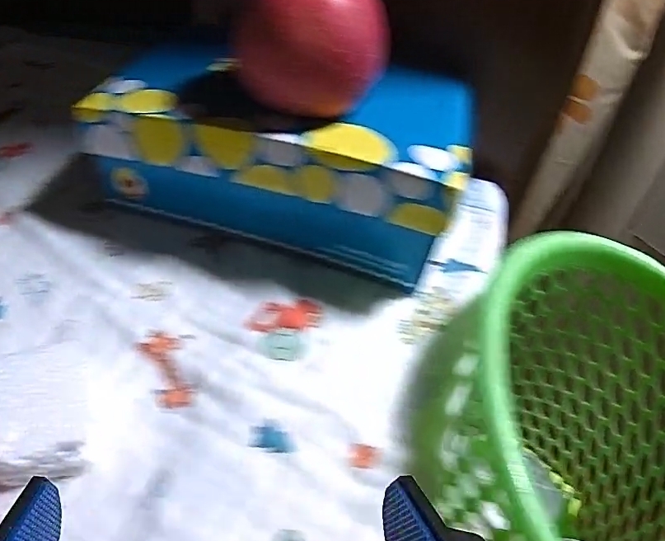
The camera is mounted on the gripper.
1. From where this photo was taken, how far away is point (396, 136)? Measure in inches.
10.6 in
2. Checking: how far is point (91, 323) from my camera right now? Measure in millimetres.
256 mm
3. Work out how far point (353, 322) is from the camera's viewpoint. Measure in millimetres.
284 mm
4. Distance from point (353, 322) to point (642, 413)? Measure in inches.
10.6 in
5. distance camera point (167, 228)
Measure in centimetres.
31.7 cm
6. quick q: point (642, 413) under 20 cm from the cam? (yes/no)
no
